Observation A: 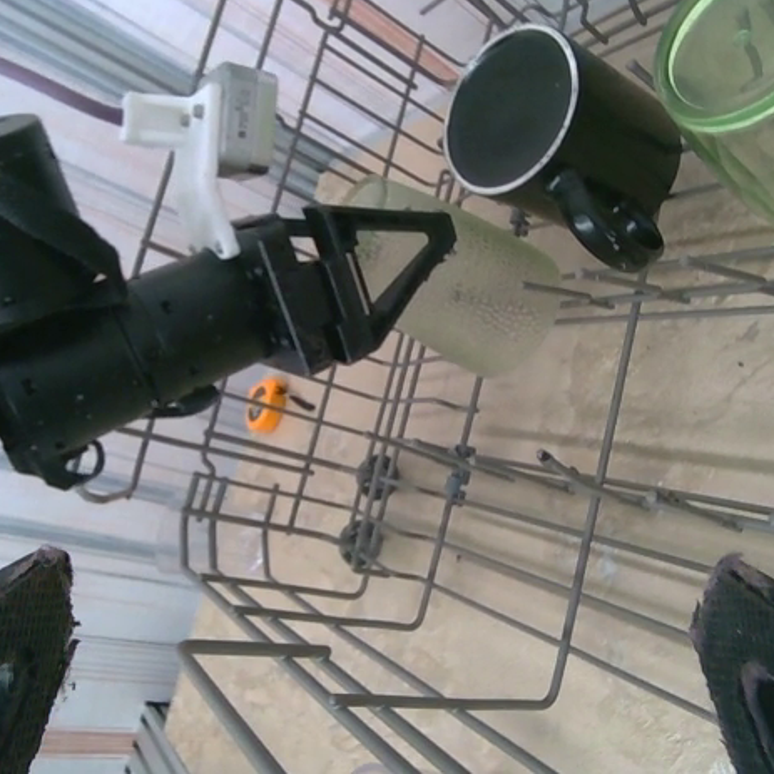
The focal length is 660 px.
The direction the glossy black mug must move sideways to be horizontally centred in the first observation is left.
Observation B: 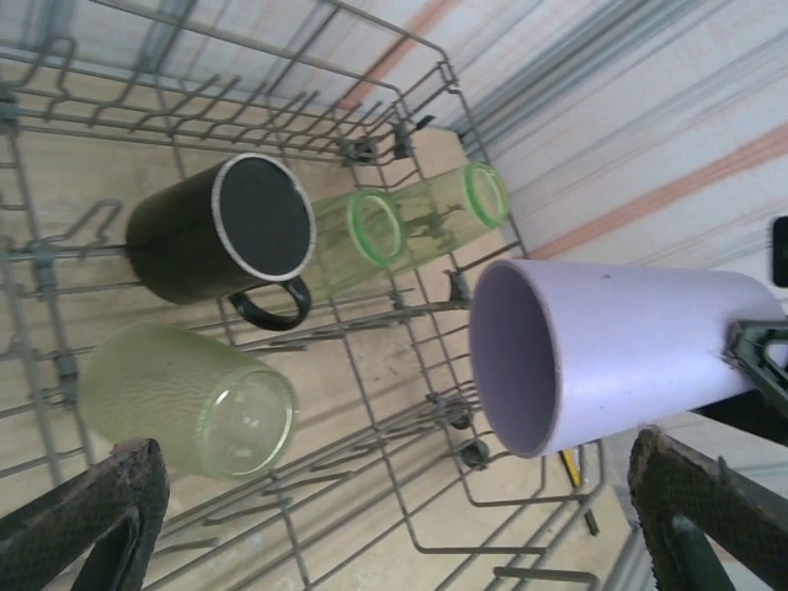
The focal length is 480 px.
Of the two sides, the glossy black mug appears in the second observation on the left.
